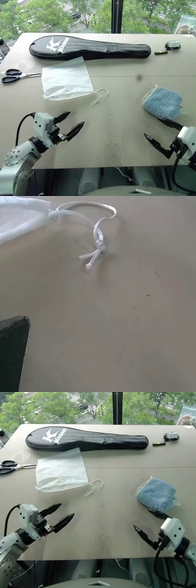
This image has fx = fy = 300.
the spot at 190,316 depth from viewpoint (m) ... 0.178
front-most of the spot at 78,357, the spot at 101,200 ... spot at 78,357
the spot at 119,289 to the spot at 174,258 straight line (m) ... 0.059
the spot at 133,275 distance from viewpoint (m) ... 0.198
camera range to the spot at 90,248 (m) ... 0.210
